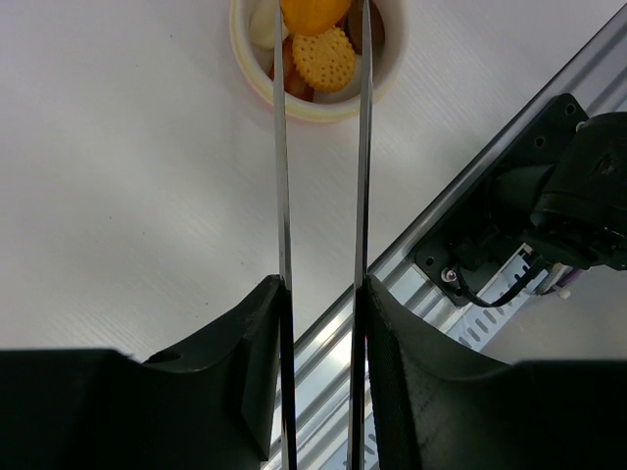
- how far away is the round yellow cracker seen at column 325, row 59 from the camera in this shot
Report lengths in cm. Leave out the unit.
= 25.6
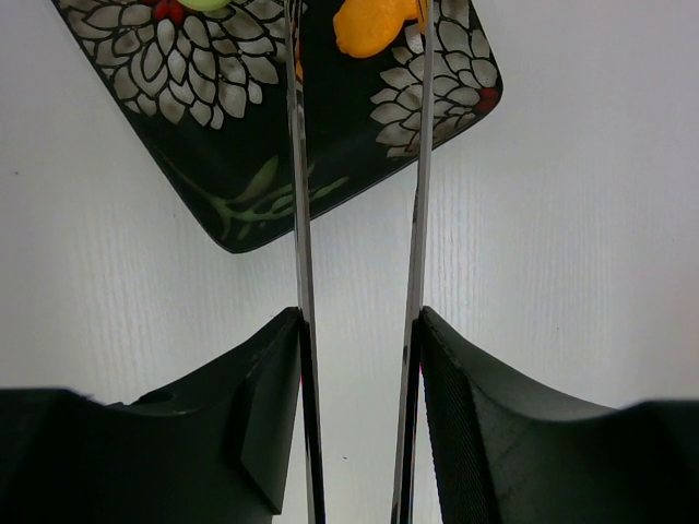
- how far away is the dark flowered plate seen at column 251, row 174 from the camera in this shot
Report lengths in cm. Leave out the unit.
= 24.6
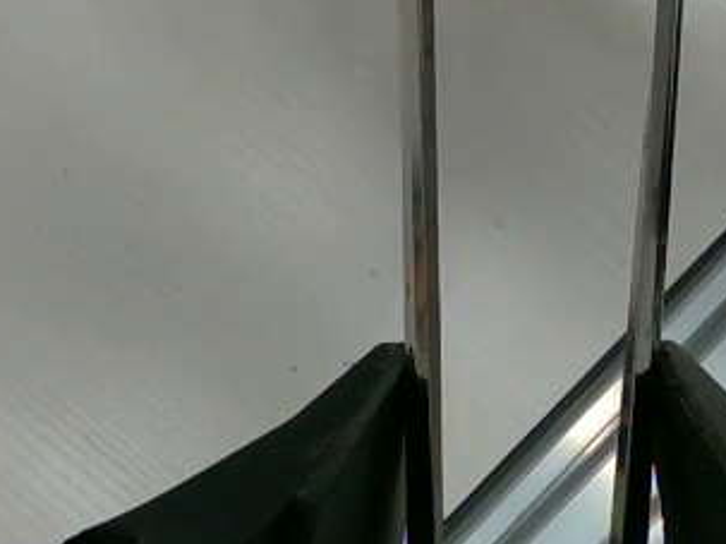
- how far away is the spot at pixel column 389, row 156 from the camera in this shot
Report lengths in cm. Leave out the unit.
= 30.4
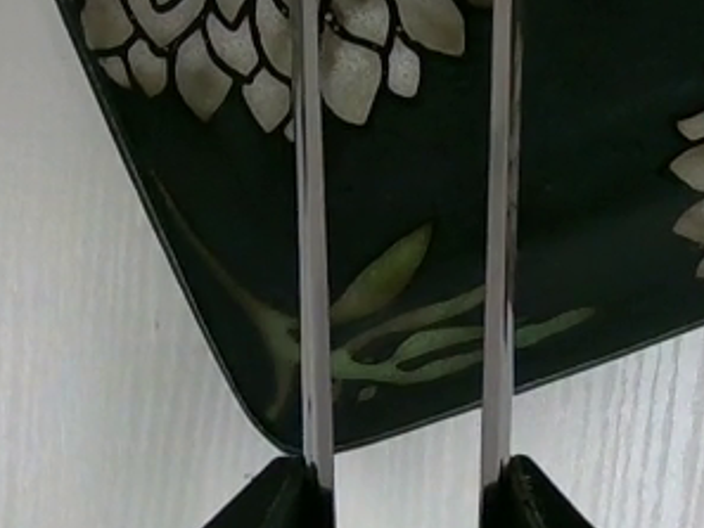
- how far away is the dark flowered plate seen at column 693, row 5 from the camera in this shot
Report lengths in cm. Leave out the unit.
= 21.8
